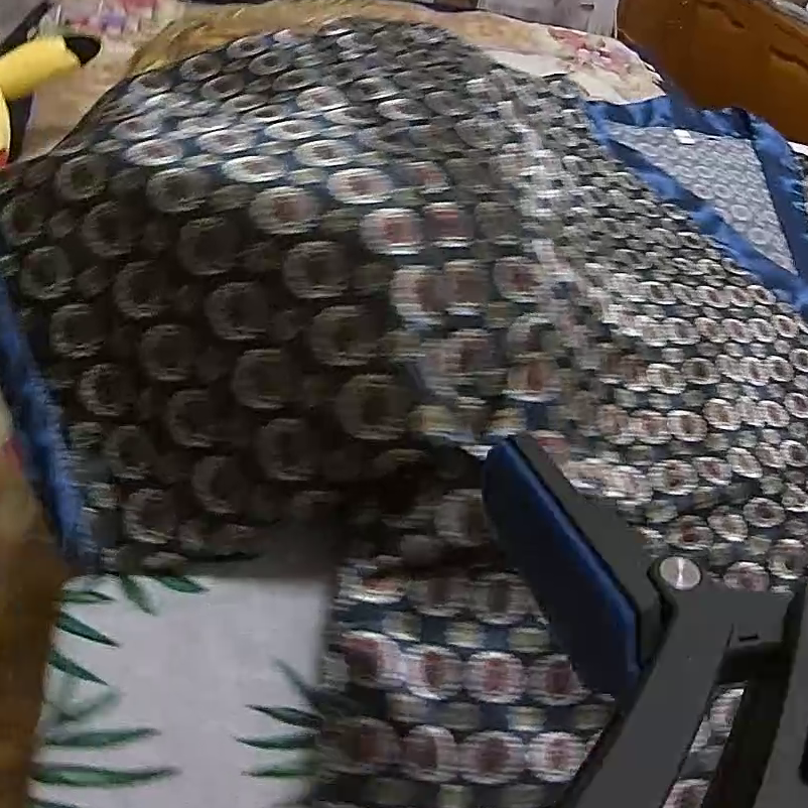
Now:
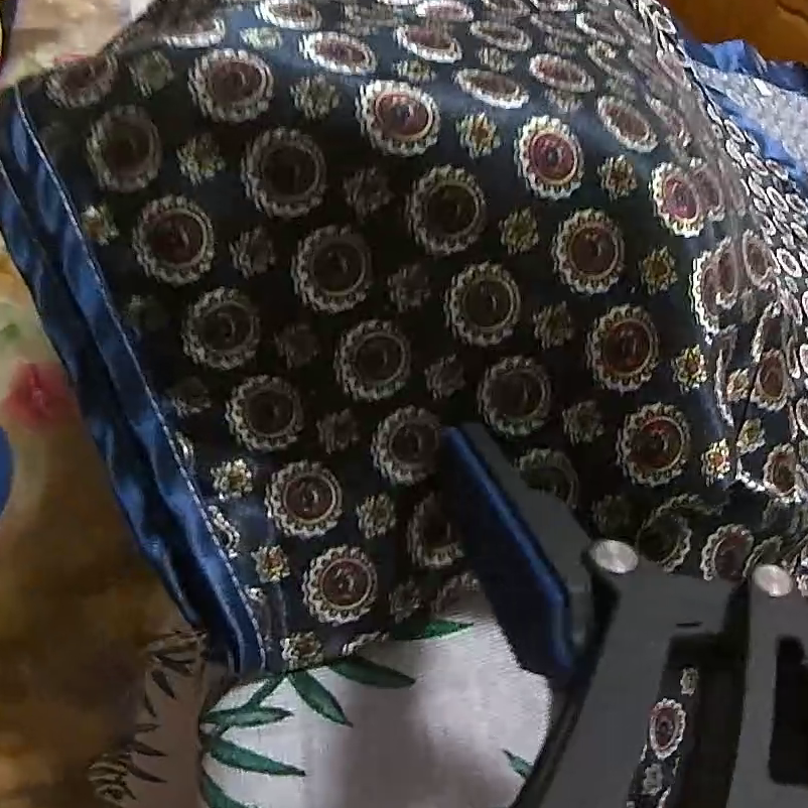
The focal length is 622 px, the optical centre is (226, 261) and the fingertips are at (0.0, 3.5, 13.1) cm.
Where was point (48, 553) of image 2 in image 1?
[33, 577]
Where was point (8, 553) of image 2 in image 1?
[2, 575]
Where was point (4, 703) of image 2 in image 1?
out of view
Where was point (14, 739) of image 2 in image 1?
out of view
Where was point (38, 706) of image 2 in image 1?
[12, 704]
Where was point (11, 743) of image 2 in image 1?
out of view
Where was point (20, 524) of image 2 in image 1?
[9, 549]
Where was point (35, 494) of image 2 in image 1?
[22, 524]
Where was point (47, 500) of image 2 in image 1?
[33, 529]
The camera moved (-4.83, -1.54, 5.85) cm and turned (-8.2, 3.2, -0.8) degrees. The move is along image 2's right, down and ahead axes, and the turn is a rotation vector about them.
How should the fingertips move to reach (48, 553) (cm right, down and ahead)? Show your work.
Same point in image 1: (33, 577)
Lens distortion: too large to triangulate
Depth by eye ≈ 31.9 cm
Right of the camera ≈ -10.2 cm
Down from the camera ≈ 16.8 cm
Offset = (right, down, depth) - fingertips = (-10.2, 16.8, 31.9) - (0.0, 3.5, 13.1) = (-10.2, 13.3, 18.8) cm
Would closing now pinch that exact spot? no
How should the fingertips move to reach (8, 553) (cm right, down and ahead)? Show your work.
Same point in image 1: (2, 575)
Lens distortion: too large to triangulate
Depth by eye ≈ 31.7 cm
Right of the camera ≈ -12.6 cm
Down from the camera ≈ 17.0 cm
Offset = (right, down, depth) - fingertips = (-12.6, 17.0, 31.7) - (0.0, 3.5, 13.1) = (-12.6, 13.5, 18.6) cm
Would closing now pinch that exact spot? no
